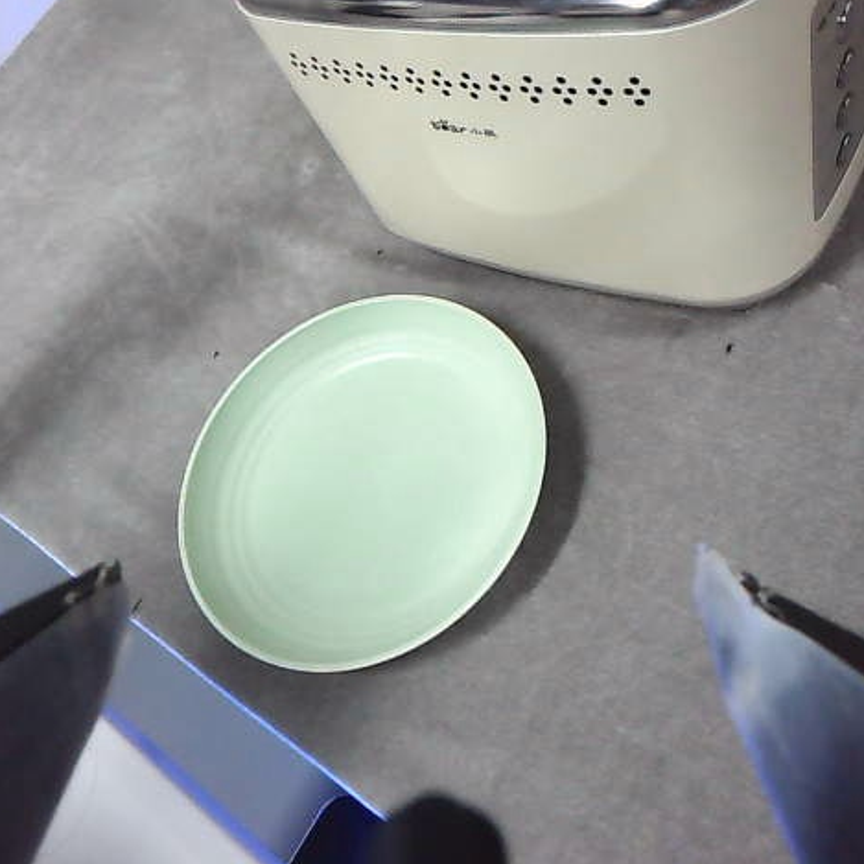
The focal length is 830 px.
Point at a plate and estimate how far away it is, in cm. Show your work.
Pixel: (363, 479)
Edges: (217, 628), (508, 338)
Size in the image = √((508 − 217)² + (628 − 338)²) = 411 px
Real size ≈ 19.5 cm
Depth = focal length × real size ÷ size in the image = 830 × 19.5 ÷ 411 = 39.4 cm
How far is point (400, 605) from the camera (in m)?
0.376
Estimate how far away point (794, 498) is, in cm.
33.9
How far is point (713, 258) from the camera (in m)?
0.345
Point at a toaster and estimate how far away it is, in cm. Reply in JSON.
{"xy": [654, 140], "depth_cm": 29.6}
